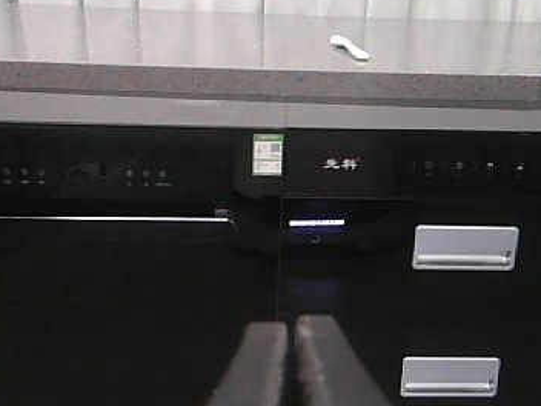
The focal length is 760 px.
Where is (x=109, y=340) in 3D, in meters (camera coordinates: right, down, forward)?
(-0.253, 0.217, 1.227)

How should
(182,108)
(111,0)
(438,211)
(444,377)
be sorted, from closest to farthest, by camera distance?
(182,108) → (438,211) → (444,377) → (111,0)

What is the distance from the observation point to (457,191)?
117.0cm

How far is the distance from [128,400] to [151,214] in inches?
13.01

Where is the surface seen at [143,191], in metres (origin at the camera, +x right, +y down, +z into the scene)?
(-0.189, -0.017, 1.146)

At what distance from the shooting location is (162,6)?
1662 millimetres

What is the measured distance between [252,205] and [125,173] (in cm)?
19.5

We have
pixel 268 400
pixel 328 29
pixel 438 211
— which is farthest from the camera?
pixel 328 29

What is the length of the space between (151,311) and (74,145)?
0.946 feet

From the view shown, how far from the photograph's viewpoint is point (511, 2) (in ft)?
5.553

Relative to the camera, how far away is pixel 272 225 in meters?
1.174

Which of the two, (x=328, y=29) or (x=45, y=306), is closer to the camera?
(x=45, y=306)

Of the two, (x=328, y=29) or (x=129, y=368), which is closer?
(x=129, y=368)

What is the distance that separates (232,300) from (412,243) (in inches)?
11.67

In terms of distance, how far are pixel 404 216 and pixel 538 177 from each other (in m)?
0.211

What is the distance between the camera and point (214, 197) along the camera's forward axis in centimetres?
115.4

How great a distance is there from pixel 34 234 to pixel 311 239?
0.413 metres

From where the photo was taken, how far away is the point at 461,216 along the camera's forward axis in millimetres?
1184

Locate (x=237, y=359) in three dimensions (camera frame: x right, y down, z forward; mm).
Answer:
(-4, 20, 101)

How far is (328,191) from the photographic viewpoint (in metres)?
1.160

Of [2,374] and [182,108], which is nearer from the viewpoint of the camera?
[182,108]

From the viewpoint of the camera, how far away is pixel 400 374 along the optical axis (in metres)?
1.285

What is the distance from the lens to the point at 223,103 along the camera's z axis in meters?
1.102
